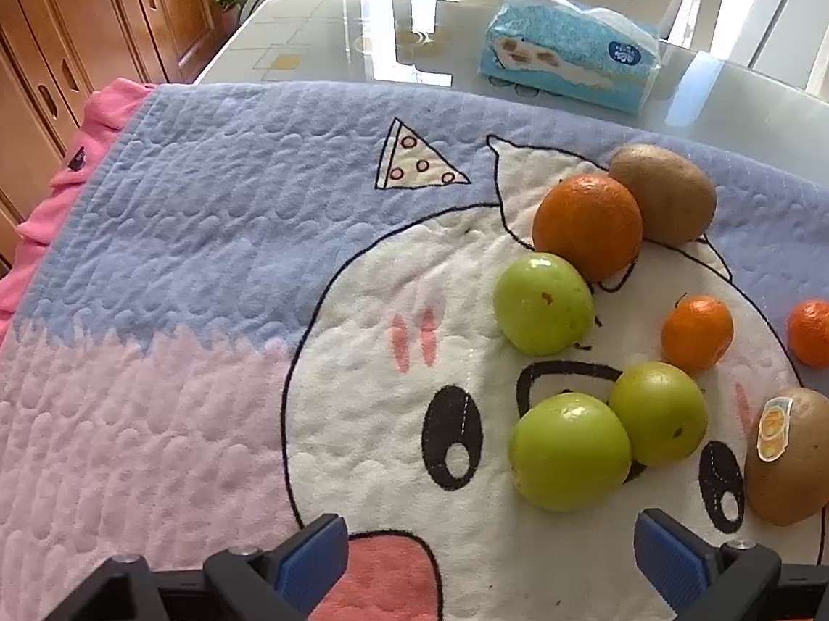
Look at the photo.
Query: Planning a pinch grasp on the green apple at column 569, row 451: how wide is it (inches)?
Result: 1.9 in.
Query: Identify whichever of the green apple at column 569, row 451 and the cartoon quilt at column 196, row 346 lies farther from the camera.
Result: The cartoon quilt.
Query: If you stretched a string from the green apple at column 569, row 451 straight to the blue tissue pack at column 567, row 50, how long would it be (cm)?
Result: 30.9 cm.
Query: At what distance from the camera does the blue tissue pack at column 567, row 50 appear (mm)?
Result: 343 mm.
